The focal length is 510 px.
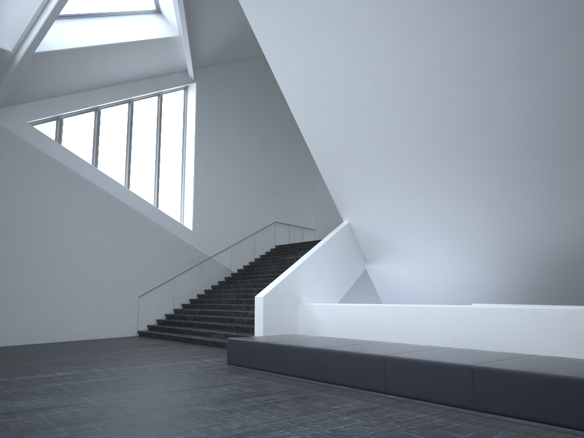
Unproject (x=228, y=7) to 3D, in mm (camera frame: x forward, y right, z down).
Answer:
(17417, -2170, -7277)

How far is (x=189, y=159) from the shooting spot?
1954cm

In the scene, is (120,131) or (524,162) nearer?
(524,162)

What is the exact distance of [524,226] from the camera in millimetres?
11378

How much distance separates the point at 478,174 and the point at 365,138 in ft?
9.80

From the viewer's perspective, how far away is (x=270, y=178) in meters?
23.3

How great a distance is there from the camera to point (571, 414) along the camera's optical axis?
4341 mm

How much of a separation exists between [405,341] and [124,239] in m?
10.0

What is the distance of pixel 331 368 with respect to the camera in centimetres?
661

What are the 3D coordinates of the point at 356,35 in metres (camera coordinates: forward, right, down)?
(10.29, 1.30, -3.74)

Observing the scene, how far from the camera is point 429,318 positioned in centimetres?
997

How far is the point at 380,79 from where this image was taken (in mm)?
10807

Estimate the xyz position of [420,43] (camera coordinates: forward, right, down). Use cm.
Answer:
(942, 238, -327)

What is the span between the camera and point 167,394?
658 centimetres

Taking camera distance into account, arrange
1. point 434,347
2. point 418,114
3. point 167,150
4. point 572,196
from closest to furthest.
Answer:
point 434,347
point 572,196
point 418,114
point 167,150

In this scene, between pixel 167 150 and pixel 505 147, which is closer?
pixel 505 147

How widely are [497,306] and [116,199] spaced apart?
1207cm

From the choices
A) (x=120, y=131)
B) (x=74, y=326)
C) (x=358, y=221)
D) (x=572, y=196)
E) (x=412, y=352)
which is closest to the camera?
(x=412, y=352)

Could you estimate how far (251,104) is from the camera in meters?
22.6

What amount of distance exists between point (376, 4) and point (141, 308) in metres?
12.1

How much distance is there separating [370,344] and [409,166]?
6.24m

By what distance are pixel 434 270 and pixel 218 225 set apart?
28.7 ft
